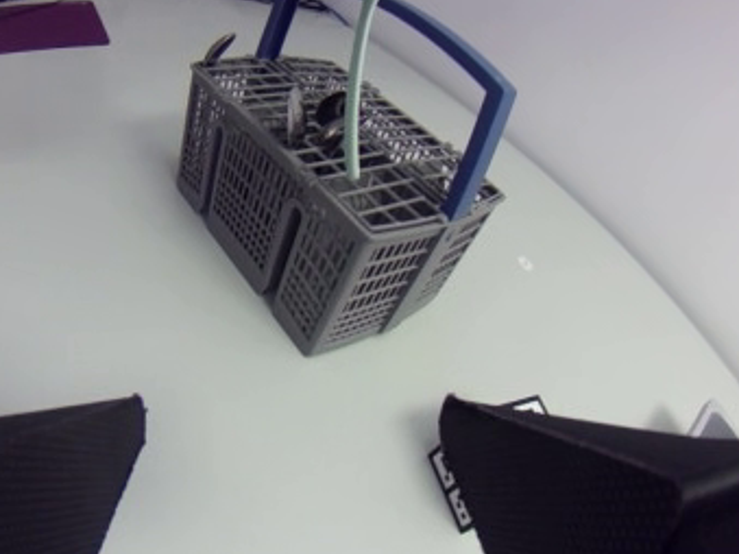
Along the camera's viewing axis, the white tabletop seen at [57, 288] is 11.6 in out.
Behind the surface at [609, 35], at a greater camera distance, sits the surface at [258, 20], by 8.4 in.
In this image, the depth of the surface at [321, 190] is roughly 10.7 in.
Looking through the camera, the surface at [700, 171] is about 23.1 in away.
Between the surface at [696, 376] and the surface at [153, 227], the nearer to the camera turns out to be the surface at [153, 227].
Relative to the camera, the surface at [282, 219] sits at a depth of 12.3 in.
